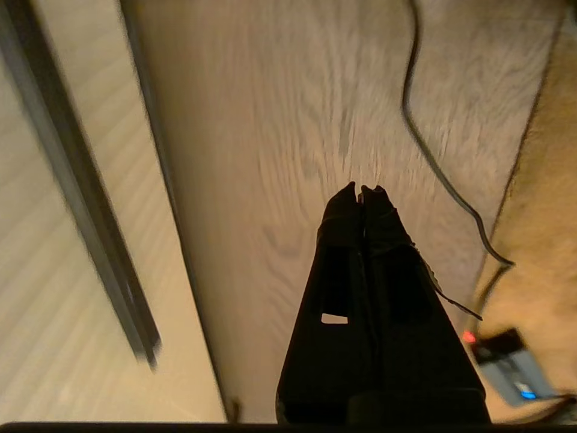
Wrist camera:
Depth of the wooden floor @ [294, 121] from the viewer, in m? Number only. 0.504
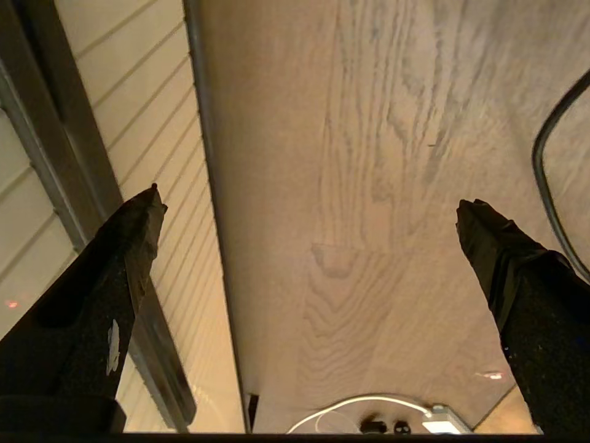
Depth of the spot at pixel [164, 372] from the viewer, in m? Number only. 0.239
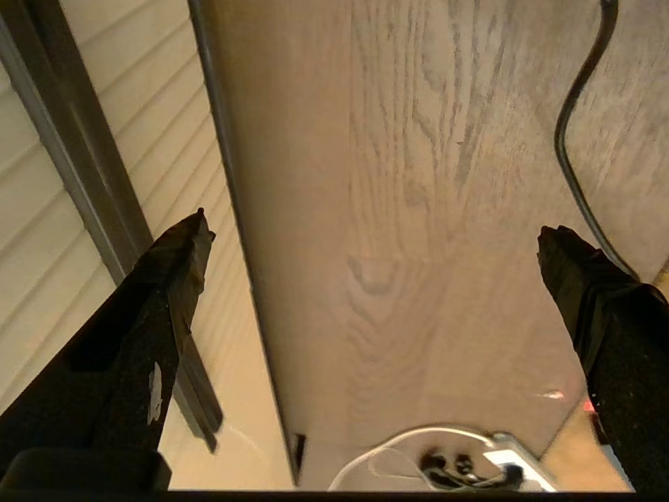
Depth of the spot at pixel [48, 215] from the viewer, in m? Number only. 0.178
